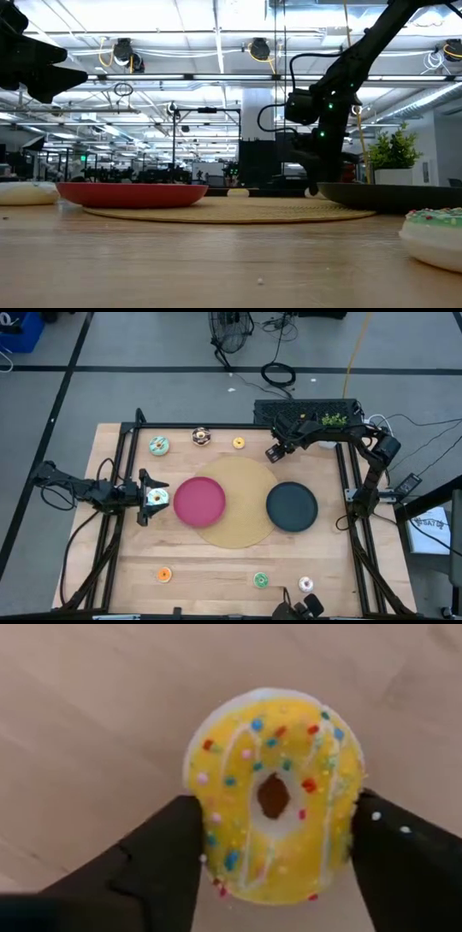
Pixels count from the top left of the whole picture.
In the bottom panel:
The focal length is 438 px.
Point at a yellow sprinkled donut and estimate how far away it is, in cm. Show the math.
Location: (272, 795)
Edges: (263, 690), (290, 902)
Span in pixels = sqrt((290 - 263)^2 + (902 - 690)^2) = 214 px
Physical span ≈ 4.8 cm
Distance from the camera = focal length * physical span / span in pixels = 438 * 4.8 / 214 = 9.8 cm
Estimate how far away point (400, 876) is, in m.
0.08
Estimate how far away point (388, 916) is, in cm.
8.3
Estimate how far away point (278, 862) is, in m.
0.10
